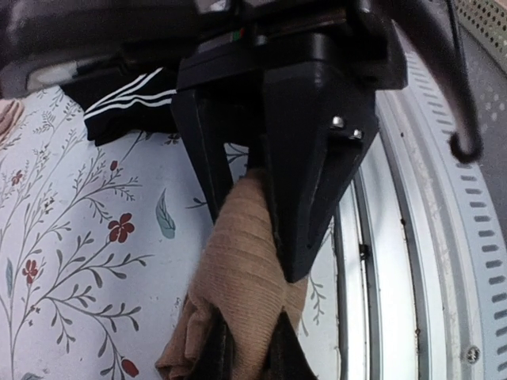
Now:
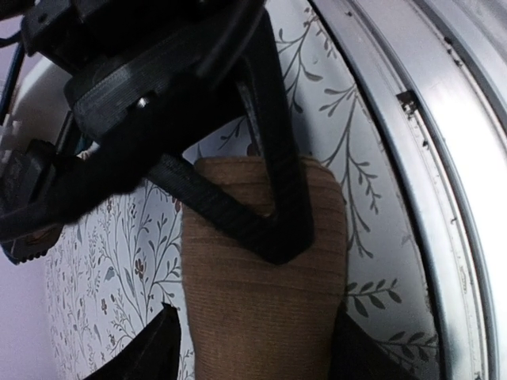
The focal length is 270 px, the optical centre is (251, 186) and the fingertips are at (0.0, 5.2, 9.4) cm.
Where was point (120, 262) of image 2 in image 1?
[5, 248]
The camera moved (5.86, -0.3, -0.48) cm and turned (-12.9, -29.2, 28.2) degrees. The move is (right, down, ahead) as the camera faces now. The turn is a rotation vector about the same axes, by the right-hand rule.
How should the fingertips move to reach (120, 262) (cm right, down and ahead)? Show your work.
In image 1: (5, 248)
Lens distortion: too large to triangulate
Estimated depth ≈ 21.2 cm
Right of the camera ≈ -11.4 cm
Down from the camera ≈ 6.7 cm
From the fingertips = (right, down, depth) - fingertips = (-11.4, 6.7, 21.2) - (0.0, 5.2, 9.4) = (-11.4, 1.5, 11.8) cm
Between the fingers? no
